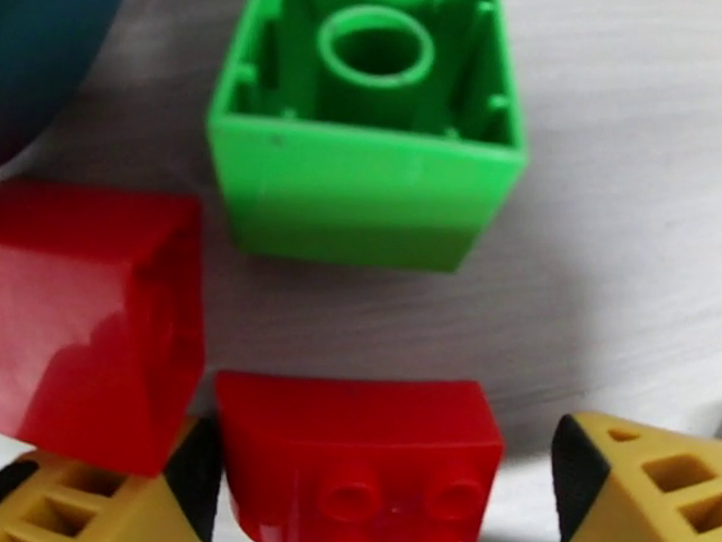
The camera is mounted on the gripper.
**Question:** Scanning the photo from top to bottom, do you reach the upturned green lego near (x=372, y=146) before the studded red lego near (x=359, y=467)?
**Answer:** yes

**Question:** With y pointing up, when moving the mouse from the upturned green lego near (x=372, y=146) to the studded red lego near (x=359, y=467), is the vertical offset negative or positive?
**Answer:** negative

